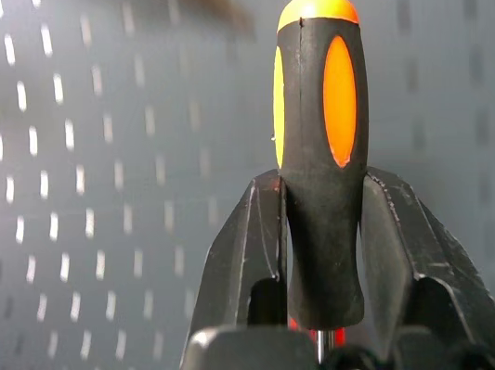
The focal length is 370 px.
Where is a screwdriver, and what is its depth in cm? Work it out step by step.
Location: (320, 78)
Edges: (278, 170), (365, 168)
Span in pixels = √((365 − 278)² + (170 − 168)²) = 87 px
Actual span ≈ 2.1 cm
Distance from the camera = focal length × actual span ÷ span in pixels = 370 × 2.1 ÷ 87 = 8.9 cm
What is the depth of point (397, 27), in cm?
15.1
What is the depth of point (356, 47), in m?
0.09
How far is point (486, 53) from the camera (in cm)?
15.0
